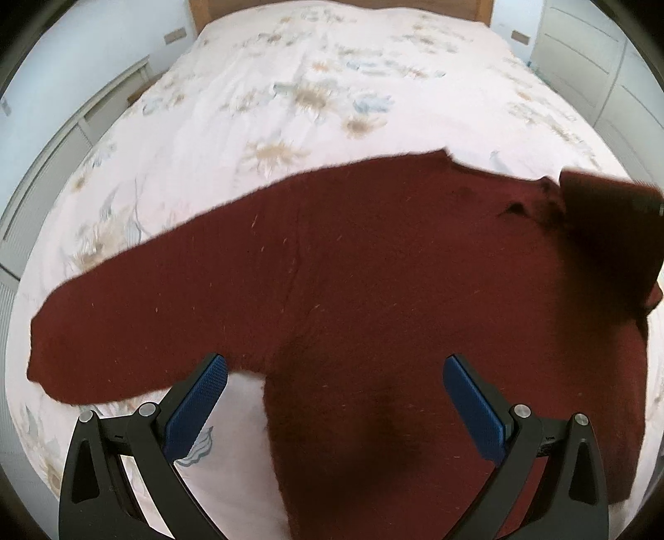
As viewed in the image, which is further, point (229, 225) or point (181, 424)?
point (229, 225)

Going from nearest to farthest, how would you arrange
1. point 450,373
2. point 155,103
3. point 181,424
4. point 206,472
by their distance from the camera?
1. point 181,424
2. point 450,373
3. point 206,472
4. point 155,103

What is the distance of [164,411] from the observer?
62 millimetres

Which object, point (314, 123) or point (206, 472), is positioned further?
point (314, 123)

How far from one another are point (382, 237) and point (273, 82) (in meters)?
0.423

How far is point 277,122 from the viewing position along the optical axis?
11.65 inches

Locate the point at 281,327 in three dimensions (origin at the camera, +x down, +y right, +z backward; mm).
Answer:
(35, -38, -170)

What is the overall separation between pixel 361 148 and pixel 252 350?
0.777 feet

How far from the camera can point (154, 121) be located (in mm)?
359

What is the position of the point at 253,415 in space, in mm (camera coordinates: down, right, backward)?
(97, -57, -152)

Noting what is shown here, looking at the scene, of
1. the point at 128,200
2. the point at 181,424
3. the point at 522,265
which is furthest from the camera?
the point at 128,200

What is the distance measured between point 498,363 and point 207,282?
237 millimetres

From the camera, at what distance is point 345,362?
16.2 cm

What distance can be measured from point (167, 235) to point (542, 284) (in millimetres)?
363

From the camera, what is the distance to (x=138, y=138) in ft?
1.092

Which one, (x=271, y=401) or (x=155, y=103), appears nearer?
(x=271, y=401)

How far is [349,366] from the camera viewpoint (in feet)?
0.528

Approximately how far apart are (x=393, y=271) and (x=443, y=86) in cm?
45.1

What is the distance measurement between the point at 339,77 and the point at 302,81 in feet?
0.228

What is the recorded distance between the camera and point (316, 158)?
0.838 ft

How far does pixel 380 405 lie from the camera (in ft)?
0.491

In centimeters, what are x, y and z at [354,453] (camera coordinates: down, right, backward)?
(11.5, 1.2, -13.6)

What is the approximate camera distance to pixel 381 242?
0.197 meters
